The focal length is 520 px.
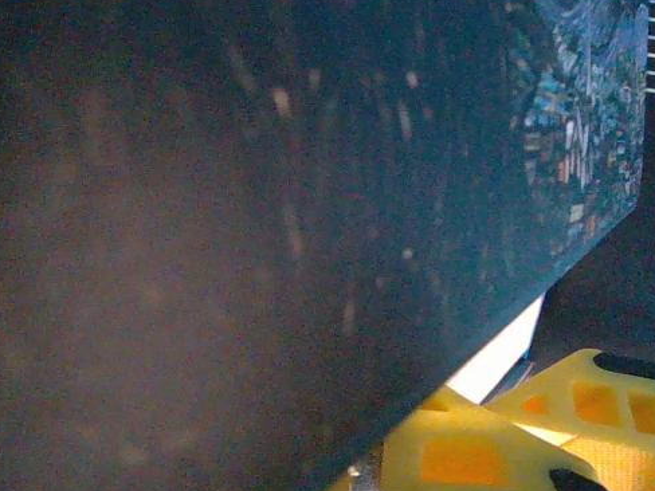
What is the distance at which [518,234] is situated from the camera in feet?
0.206

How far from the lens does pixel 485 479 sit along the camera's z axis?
0.220 feet

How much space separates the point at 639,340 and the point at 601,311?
0.052m

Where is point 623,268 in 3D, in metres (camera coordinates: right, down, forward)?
(0.353, 0.028, 0.603)

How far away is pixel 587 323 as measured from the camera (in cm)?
64.1

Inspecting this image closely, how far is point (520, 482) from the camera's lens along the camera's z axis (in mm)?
61

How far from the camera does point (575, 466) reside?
63mm

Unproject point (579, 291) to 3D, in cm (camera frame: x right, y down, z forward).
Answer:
(31.5, 5.8, 63.9)

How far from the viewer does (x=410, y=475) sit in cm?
6.2

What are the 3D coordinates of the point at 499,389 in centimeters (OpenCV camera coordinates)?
(18.8, 15.7, 56.7)

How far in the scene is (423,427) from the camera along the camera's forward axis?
7.3cm

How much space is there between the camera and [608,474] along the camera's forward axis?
0.107m

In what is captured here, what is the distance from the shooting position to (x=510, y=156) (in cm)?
5.9

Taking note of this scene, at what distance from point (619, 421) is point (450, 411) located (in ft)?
0.181
